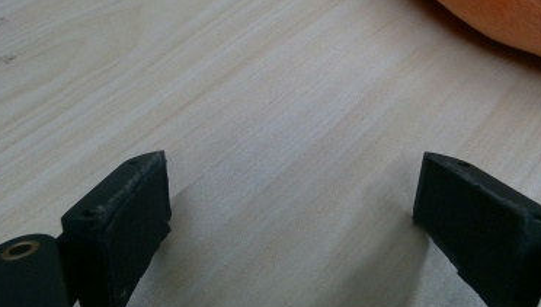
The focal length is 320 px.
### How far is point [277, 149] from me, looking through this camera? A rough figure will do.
The depth is 12 cm.

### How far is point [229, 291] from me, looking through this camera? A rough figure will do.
The depth is 9 cm.

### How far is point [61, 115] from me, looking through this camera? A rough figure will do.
The depth is 12 cm.

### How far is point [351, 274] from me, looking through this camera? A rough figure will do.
The depth is 10 cm.

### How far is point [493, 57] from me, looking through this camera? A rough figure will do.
The depth is 14 cm.

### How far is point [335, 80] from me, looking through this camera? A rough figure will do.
The depth is 13 cm.

